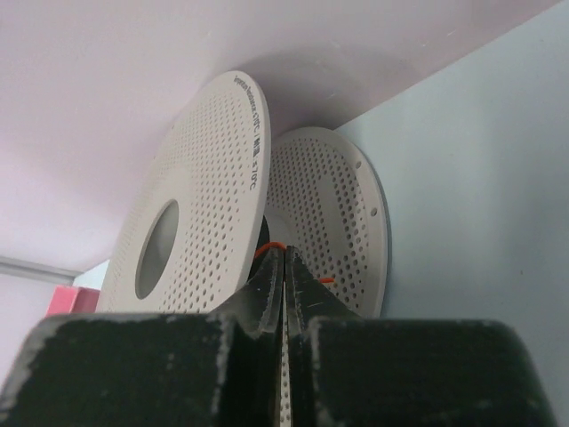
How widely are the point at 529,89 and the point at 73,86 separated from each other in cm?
24.1

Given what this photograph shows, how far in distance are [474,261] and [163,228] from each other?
164 millimetres

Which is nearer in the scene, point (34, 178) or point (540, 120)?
point (540, 120)

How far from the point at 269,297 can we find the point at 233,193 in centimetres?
5.5

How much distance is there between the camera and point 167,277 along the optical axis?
15.9 centimetres

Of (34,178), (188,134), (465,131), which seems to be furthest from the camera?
(34,178)

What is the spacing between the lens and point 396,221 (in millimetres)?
154

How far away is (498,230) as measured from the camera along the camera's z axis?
0.120m

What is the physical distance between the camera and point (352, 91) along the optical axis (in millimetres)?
195

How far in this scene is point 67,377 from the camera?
3.1 cm

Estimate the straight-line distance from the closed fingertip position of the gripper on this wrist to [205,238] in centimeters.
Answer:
3.4

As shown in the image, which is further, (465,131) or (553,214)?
(465,131)

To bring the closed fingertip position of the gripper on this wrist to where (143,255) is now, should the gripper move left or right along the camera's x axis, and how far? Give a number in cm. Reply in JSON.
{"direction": "left", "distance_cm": 8.6}

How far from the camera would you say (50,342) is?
33mm

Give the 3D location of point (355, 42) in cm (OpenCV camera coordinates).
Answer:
(3.2, -8.4, 16.7)

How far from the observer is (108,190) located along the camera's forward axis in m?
0.343

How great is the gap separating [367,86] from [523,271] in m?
0.123

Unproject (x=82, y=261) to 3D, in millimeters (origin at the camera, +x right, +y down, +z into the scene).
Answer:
(-380, 85, 635)

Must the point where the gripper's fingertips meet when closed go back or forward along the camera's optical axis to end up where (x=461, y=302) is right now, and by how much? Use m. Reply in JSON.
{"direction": "back", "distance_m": 0.028}

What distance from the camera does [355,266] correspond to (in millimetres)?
162

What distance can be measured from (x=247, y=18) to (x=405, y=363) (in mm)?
170

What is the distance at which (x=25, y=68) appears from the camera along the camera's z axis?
20.3 centimetres

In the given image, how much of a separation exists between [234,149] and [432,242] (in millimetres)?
90

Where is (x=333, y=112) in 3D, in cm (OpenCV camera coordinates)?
(2.7, -6.3, 21.1)

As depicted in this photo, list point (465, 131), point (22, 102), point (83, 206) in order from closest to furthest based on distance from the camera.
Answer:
point (465, 131) → point (22, 102) → point (83, 206)

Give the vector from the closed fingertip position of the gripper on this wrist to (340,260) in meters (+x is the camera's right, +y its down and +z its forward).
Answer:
(0.026, 0.005, 0.021)

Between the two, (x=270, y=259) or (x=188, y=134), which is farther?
(x=188, y=134)
